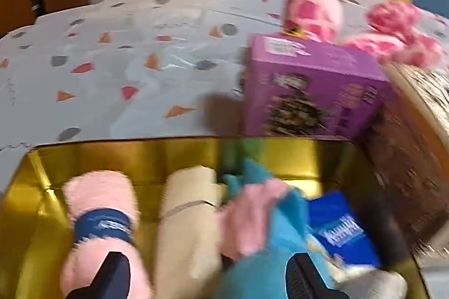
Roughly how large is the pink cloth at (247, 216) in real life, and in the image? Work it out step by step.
Actual span ≈ 5.8 cm
Endpoints: (228, 258), (263, 182)
Span in pixels = √((263 - 228)² + (258 - 182)²) = 84 px
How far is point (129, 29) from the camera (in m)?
0.532
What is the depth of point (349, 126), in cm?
28.3
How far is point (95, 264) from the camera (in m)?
0.189
